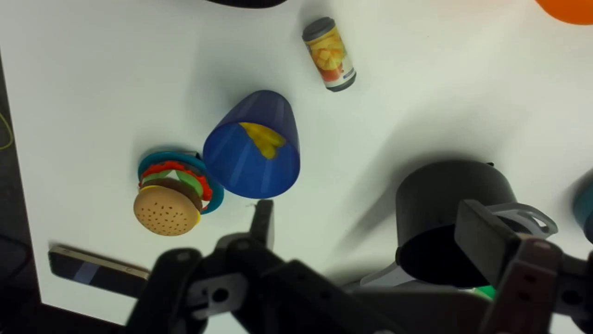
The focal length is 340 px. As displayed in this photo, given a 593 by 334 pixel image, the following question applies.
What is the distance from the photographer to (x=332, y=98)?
312 millimetres

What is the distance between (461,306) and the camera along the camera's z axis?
9.0cm

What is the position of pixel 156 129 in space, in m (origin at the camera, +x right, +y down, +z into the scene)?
(-0.145, -0.039, 0.350)

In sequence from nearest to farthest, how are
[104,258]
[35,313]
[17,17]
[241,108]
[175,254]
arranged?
[175,254] → [241,108] → [17,17] → [104,258] → [35,313]

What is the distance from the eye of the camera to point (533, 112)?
305mm

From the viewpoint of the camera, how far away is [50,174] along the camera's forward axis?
403 millimetres

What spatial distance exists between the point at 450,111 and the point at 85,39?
12.99 inches

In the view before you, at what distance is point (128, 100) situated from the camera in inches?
13.00

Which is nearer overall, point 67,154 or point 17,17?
point 17,17

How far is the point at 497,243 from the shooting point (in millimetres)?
127

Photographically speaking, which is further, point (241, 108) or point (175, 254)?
point (241, 108)

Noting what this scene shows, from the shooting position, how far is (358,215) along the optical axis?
1.331 feet

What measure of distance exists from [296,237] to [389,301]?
1.163 ft

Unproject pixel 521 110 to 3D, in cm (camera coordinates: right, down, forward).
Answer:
(20.0, -5.1, 30.5)

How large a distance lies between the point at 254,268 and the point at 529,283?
7.5 centimetres

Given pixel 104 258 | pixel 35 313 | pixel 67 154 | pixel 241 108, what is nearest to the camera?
pixel 241 108

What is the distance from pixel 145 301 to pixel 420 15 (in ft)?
0.873

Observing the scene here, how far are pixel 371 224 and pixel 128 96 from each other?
0.989 feet

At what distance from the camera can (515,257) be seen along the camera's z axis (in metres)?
0.104

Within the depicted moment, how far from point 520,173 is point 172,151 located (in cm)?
35.9

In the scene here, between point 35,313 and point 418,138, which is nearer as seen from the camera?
point 418,138

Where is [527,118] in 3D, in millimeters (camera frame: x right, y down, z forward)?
(209, -45, 309)

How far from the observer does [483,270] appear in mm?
136
